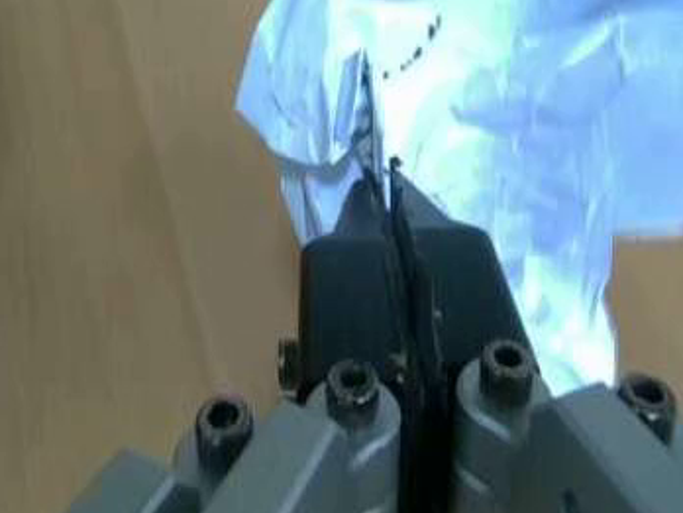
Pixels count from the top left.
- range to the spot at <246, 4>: 16 in
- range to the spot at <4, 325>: 13 in
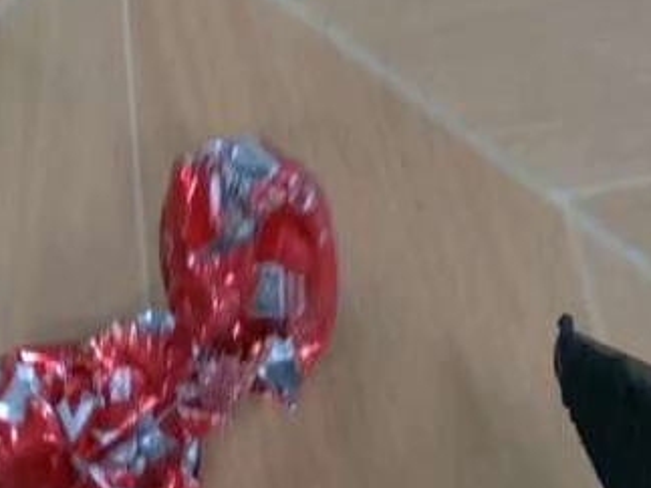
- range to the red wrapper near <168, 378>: 7 in
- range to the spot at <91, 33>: 10 in
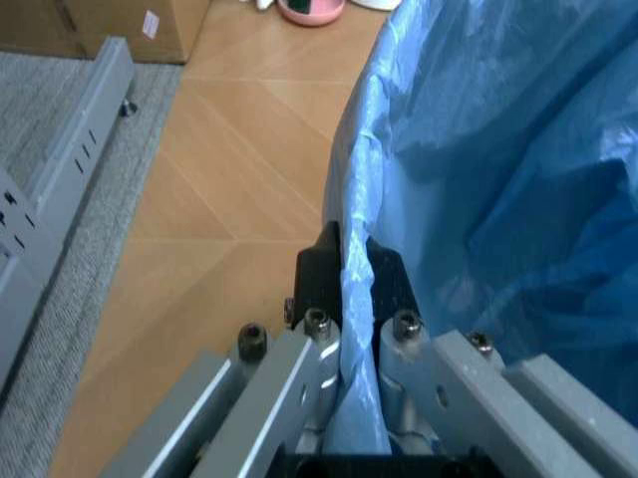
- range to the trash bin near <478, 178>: 8 in
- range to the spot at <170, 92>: 31 in
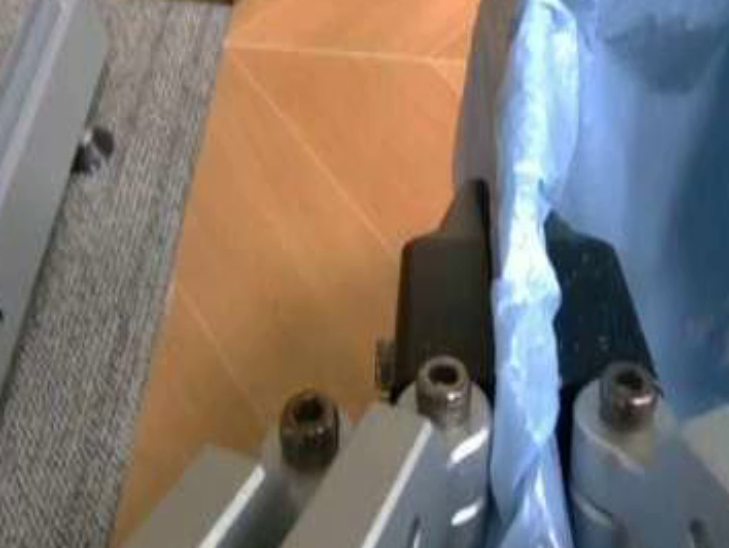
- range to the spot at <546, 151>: 4 in
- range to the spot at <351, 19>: 26 in
